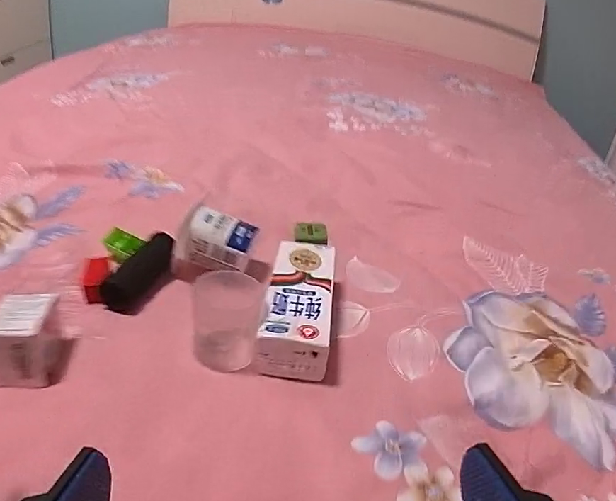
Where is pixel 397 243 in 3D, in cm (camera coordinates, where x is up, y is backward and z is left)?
(0.9, -45.2, -9.4)

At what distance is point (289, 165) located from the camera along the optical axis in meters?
0.593

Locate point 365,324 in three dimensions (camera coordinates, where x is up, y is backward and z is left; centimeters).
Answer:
(-5.8, -34.3, -4.6)

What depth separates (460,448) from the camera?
0.248 meters

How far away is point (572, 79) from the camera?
1.739m

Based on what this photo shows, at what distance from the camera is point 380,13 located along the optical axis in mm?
1810

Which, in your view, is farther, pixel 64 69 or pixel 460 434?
pixel 64 69

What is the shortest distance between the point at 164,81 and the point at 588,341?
1001mm

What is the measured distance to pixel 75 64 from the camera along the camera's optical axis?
1.172m

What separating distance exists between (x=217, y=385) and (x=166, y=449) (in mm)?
64

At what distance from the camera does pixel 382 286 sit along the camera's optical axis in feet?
1.275

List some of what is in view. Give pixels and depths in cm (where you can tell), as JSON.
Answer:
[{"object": "milk carton", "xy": [299, 312], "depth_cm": 30.0}, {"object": "clear cup", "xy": [226, 322]}]

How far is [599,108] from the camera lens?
69.26 inches

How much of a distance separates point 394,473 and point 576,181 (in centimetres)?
78.9

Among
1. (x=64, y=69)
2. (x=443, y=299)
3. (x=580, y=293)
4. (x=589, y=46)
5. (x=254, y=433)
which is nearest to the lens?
(x=254, y=433)

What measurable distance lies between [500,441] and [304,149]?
49.7 centimetres

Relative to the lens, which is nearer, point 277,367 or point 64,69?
point 277,367

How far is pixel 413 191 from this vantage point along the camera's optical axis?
563 millimetres
